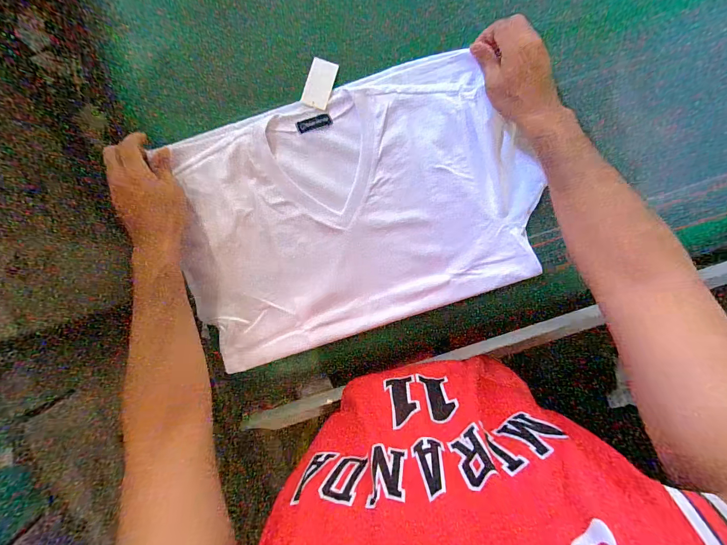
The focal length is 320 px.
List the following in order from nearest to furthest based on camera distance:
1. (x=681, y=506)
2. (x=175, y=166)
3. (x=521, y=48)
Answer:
(x=681, y=506), (x=521, y=48), (x=175, y=166)

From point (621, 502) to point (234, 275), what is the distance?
0.483m

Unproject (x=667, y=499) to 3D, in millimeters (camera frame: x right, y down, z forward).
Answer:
(178, 134, 187)

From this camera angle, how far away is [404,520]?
0.733 ft

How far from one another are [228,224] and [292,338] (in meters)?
0.201

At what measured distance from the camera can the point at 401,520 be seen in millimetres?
224

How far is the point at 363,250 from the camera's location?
505 mm

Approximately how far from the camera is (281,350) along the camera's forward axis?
1.651ft

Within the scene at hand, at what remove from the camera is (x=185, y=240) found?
458 millimetres

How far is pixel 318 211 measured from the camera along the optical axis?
1.604ft

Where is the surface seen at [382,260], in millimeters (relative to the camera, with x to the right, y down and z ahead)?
(31, -20, 508)

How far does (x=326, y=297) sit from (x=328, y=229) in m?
0.109

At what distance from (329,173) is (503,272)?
1.033 ft

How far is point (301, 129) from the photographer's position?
467 millimetres

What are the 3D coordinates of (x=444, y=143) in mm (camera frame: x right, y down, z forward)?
(124, -197, 484)

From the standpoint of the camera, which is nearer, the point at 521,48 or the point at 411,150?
the point at 521,48

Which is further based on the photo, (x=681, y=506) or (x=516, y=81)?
(x=516, y=81)

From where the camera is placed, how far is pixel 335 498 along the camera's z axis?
0.260 meters

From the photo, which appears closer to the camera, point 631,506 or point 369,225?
point 631,506

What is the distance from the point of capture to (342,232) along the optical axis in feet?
1.633

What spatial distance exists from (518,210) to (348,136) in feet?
0.938

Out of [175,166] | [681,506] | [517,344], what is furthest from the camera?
[517,344]

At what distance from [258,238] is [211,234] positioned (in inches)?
2.62
